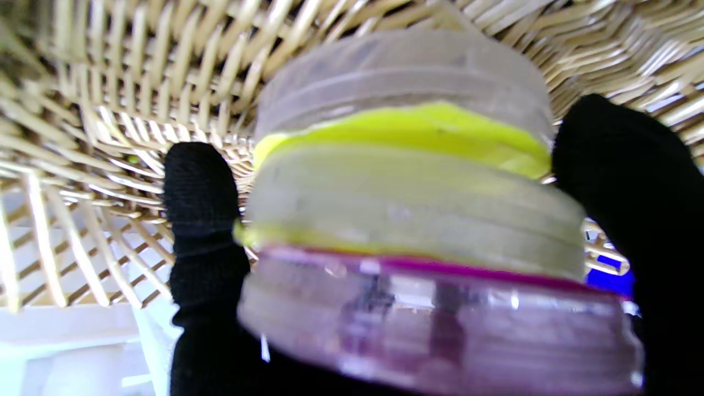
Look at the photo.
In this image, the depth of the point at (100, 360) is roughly 0.300 metres.
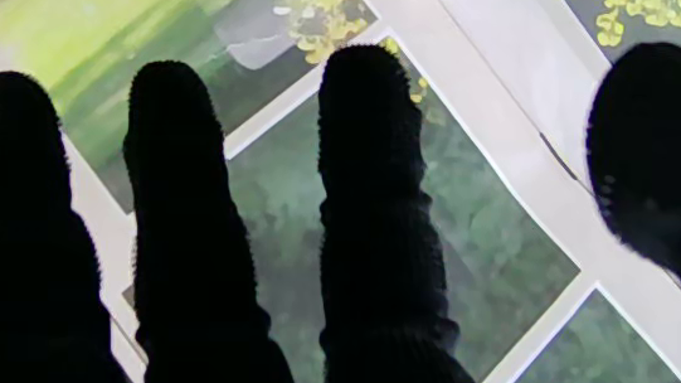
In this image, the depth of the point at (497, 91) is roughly 0.512 metres.
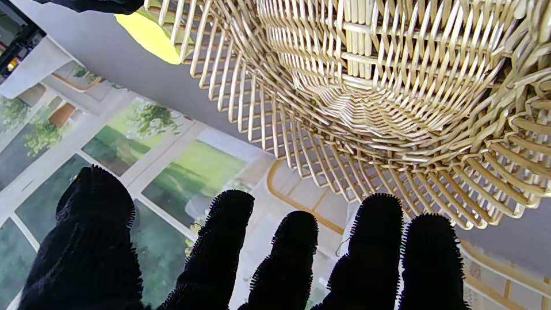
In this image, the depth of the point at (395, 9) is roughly 0.173 metres.
